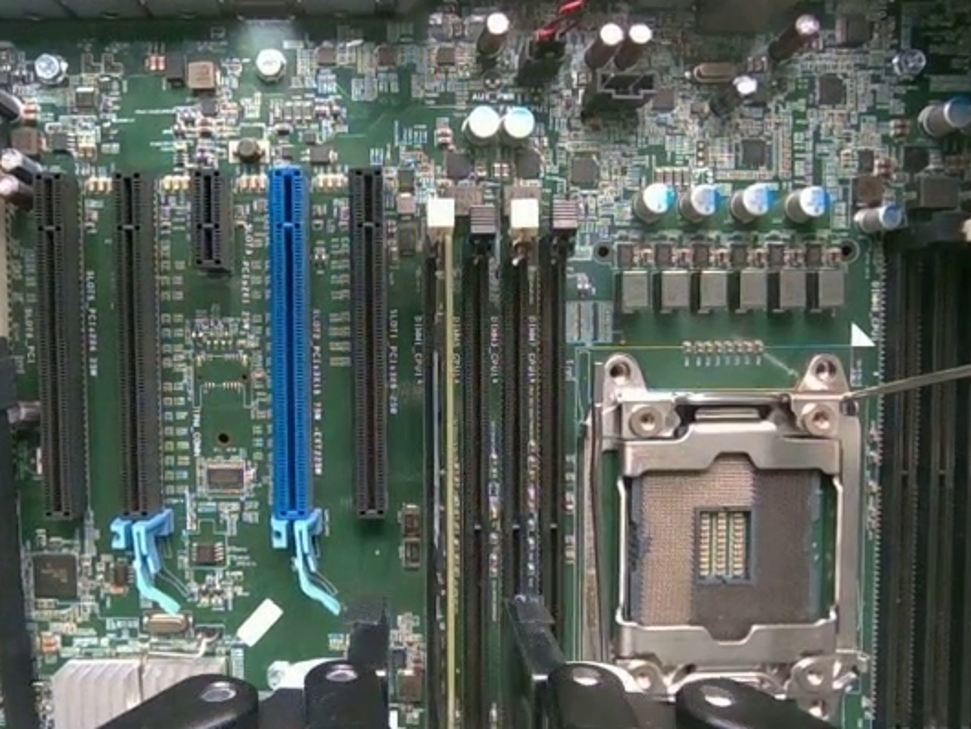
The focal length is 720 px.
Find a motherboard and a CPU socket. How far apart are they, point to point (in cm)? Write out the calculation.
Motherboard: pixel (407, 323), depth ≈ 19.5 cm
CPU socket: pixel (720, 495), depth ≈ 19.5 cm
Difference in the image plane ≈ 9.7 cm
Depth difference = 19.5 - 19.5 = 0.0 cm
Straight-line distance = √(difference in the image plane² + depth difference²) = √(9.7² + 0.0²) = 9.7 cm
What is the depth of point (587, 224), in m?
0.20
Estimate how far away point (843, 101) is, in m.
0.19
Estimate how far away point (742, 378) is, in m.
0.20
